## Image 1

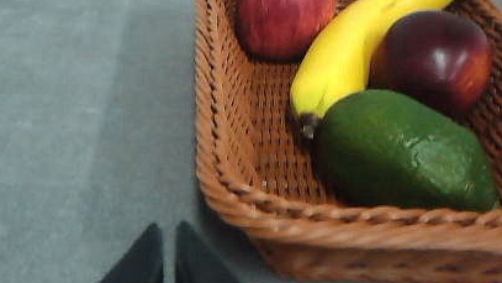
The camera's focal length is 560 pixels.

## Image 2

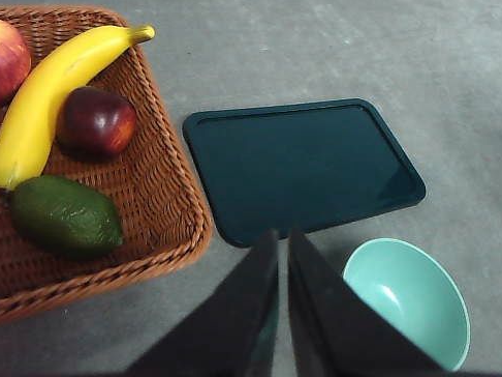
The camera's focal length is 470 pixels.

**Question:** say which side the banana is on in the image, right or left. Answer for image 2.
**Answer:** left

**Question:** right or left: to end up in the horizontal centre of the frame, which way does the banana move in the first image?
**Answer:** left

